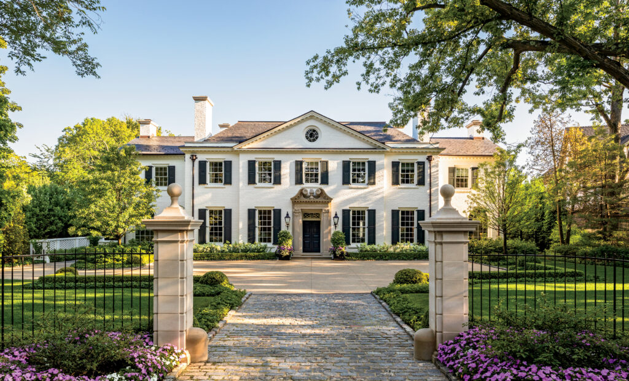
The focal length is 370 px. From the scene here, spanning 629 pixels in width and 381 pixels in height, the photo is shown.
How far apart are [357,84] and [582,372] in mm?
8718

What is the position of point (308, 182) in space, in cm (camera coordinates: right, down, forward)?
(-39, -49, 2288)

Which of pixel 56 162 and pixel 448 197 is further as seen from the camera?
pixel 56 162

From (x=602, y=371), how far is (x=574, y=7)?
6337 millimetres

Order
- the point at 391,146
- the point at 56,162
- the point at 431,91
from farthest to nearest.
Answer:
the point at 56,162, the point at 391,146, the point at 431,91

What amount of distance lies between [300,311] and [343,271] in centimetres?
793

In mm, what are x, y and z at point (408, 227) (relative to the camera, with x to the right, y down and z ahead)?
(5795, 2265, 22984)

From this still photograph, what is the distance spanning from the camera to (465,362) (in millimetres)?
4711

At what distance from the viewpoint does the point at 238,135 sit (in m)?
24.3

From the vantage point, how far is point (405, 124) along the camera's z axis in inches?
463

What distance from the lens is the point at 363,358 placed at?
5.63m

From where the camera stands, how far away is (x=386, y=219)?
75.5ft

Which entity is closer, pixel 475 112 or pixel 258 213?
pixel 475 112

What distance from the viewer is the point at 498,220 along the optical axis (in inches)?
770

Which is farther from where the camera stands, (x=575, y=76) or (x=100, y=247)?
(x=100, y=247)

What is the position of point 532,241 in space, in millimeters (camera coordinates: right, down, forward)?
(14239, 3334, 24453)

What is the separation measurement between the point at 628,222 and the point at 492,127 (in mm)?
13068

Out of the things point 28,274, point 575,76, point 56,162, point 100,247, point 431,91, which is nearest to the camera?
point 575,76

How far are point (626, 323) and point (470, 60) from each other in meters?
6.91

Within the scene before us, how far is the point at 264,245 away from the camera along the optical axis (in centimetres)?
2205

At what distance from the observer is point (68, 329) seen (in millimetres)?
5145

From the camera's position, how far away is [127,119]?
4362 centimetres

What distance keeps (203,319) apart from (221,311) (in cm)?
90
